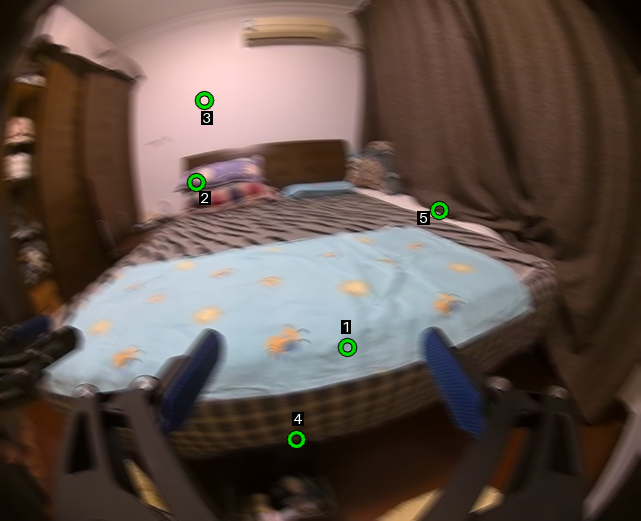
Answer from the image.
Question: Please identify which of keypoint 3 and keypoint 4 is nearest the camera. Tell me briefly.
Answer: Keypoint 4 is in front.

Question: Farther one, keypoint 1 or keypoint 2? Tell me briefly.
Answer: Keypoint 2 is the farther one.

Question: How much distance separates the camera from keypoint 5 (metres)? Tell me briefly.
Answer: Depth: 1.21m.

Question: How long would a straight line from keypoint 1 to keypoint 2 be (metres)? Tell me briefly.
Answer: About 1.70m apart.

